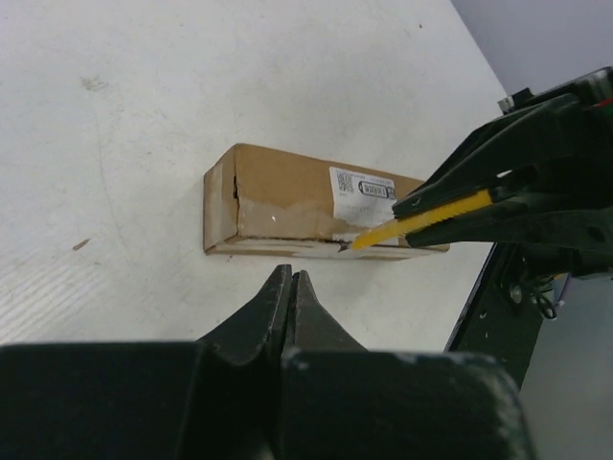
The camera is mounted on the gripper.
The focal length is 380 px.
Query: What distance is pixel (488,246) from the camera at, in cm?
Result: 55.5 centimeters
Query: From where this photo was taken, how far away is pixel (274,219), in cm?
Result: 27.7 centimeters
Query: Going by depth from the camera, is pixel (334,287) the nearer one relative to pixel (43,320)? (Y/N)
Result: N
Query: Can you see whether pixel (208,105) or pixel (447,114) is farther from the camera?
Result: Pixel (447,114)
Query: What's the camera depth reading for pixel (304,39), in cm?
Result: 43.8 centimeters
Query: What is the Euclidean distance between pixel (274,219) and pixel (43,320), in cm?
Result: 16.8 centimeters
